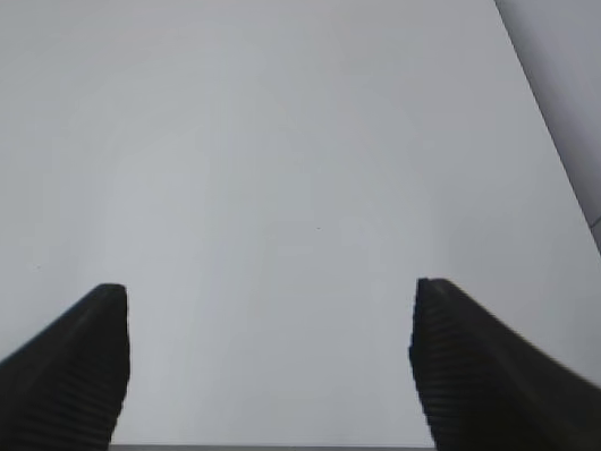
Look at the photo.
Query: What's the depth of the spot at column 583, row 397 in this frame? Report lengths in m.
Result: I'd say 0.078 metres.
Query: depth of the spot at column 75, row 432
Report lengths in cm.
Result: That's 9.1 centimetres.
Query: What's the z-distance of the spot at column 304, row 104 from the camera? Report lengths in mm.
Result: Roughly 483 millimetres from the viewpoint.
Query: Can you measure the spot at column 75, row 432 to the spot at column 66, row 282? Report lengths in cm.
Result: Roughly 29.3 centimetres in a straight line.
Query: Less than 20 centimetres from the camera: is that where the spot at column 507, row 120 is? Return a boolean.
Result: false
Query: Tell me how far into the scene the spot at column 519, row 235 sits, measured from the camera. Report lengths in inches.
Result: Looks like 17.2 inches.
